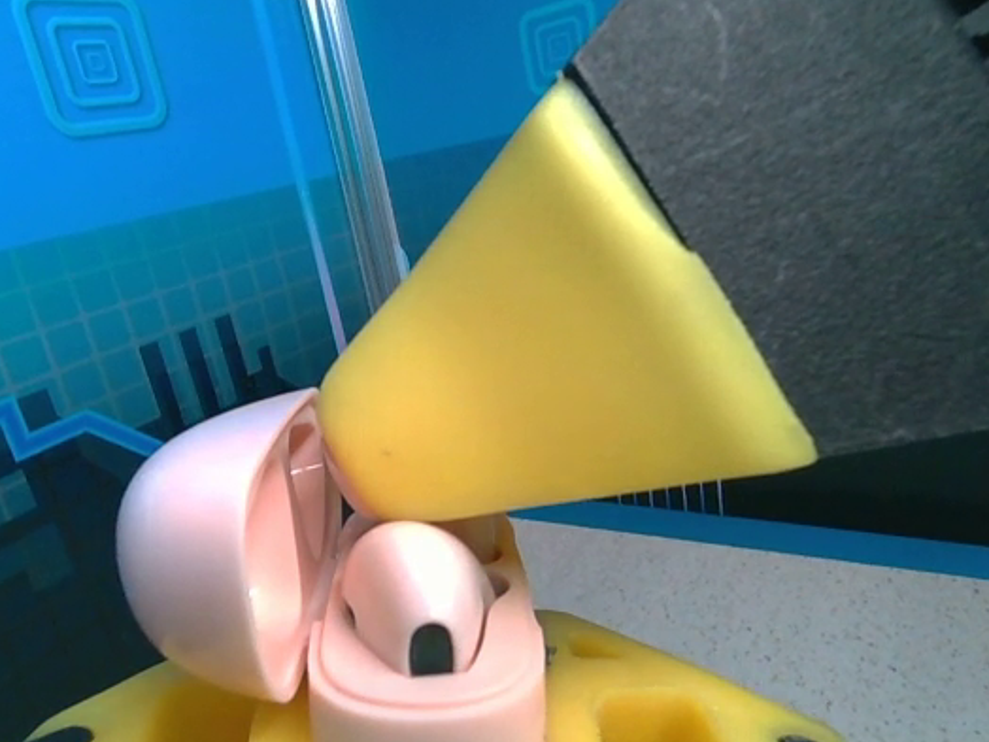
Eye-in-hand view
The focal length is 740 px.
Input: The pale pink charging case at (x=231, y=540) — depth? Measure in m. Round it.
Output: 0.06 m
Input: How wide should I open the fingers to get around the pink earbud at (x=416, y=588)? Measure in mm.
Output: 12 mm
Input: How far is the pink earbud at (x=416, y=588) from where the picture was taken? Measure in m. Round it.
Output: 0.06 m
